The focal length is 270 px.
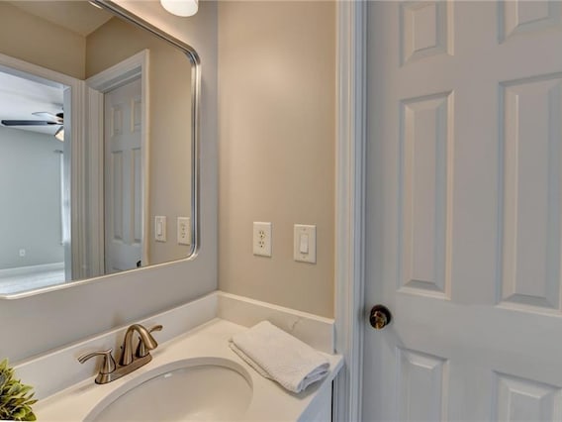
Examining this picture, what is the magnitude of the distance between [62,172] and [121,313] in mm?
426

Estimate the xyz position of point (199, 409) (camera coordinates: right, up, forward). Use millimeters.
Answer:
(-244, -594, 821)

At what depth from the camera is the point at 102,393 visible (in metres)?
0.67

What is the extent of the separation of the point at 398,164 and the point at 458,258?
12.5 inches

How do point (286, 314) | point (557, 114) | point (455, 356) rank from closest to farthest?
point (557, 114), point (455, 356), point (286, 314)

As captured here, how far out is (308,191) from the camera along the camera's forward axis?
921 mm

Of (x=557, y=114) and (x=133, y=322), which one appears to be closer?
(x=557, y=114)

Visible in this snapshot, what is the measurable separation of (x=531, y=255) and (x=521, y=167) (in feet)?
0.73

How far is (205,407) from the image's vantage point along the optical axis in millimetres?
825

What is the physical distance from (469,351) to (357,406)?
391mm

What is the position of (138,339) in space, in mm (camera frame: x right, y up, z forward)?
(-427, -383, 823)

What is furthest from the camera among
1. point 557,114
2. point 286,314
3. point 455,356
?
point 286,314

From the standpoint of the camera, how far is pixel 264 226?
101 cm

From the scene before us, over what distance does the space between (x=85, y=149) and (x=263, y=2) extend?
797 mm

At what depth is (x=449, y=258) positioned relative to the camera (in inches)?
30.5

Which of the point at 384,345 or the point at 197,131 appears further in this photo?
the point at 197,131

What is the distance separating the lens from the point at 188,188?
1.05 m

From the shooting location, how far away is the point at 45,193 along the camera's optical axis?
2.24 feet

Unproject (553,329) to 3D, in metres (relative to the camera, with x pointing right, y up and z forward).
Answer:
(0.67, -0.29, 0.66)

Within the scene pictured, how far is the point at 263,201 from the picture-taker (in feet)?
3.34

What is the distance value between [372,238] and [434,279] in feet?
0.69

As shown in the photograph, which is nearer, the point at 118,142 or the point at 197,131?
the point at 118,142

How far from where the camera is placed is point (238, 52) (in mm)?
1076
